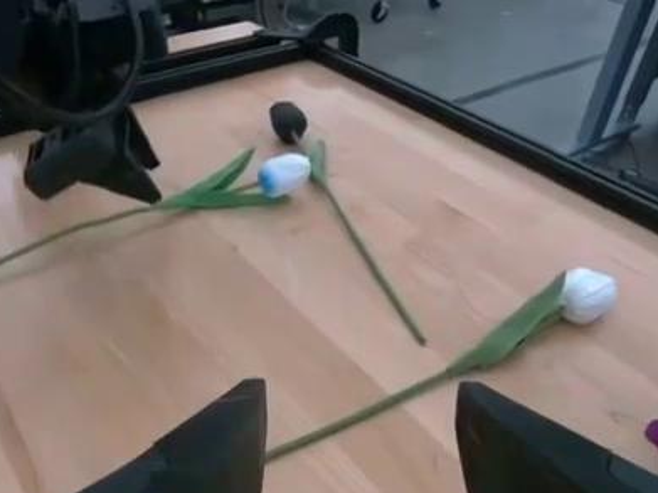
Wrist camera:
Operator: what move, relative to the hand itself, reaches the white tulip located at <286, 169>
A: 1.3 inches right, then 0.1 inches up, then 14.8 inches forward B: 1.3 inches left, then 0.1 inches up, then 14.8 inches forward
Robot: B
